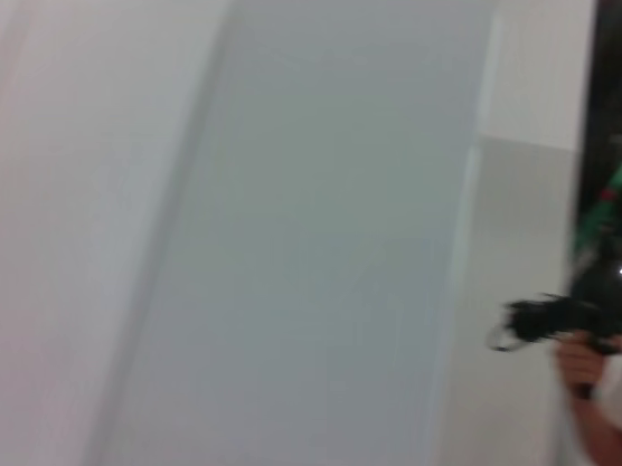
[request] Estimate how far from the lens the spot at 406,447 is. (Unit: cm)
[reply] 80.8 centimetres.
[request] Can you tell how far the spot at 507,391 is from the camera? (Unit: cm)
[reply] 170.9 centimetres.
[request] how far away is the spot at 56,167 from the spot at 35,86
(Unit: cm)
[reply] 7.9 centimetres.
